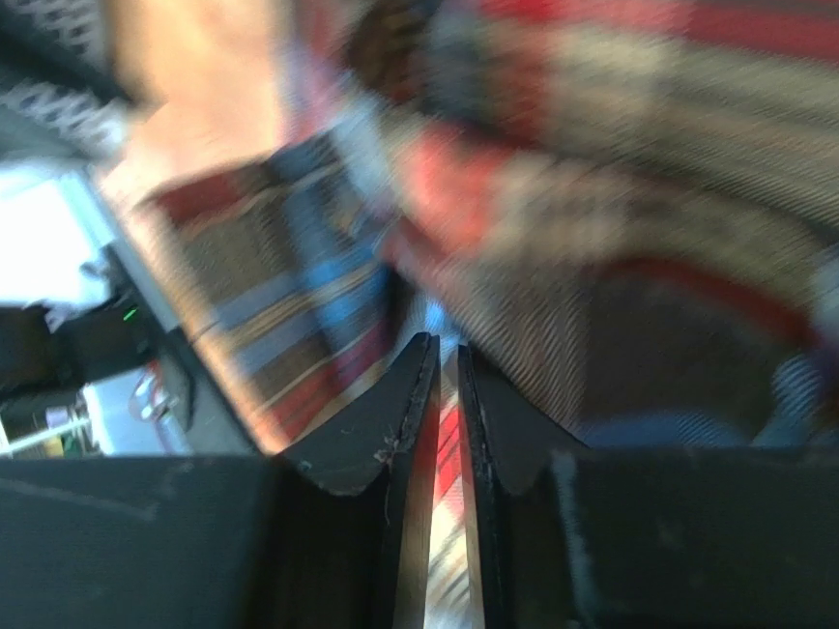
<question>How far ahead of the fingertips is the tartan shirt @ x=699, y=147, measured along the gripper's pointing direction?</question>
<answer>1.6 cm.</answer>
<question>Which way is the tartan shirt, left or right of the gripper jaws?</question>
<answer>Right.</answer>
